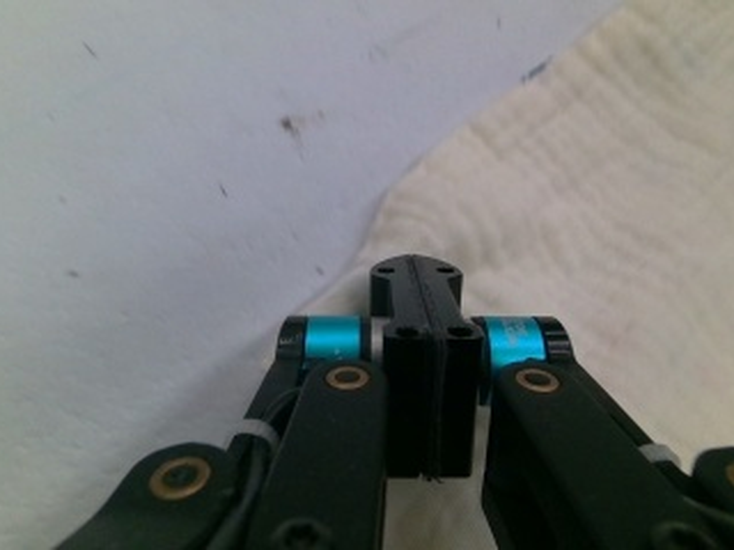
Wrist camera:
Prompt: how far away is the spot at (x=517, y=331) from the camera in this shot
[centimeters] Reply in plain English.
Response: The spot at (x=517, y=331) sits 8.4 cm from the camera.

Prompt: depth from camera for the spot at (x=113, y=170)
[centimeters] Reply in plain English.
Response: Seen from the camera, the spot at (x=113, y=170) lies at a depth of 12.2 cm.

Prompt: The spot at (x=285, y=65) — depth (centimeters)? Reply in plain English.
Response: The spot at (x=285, y=65) appears at a camera distance of 14.5 cm.

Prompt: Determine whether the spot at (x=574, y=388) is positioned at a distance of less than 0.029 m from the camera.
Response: no

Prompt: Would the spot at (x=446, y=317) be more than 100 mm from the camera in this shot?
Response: no

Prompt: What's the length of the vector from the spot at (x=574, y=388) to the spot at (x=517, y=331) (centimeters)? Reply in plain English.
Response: As the crow flies, the spot at (x=574, y=388) to the spot at (x=517, y=331) is 1.6 cm.

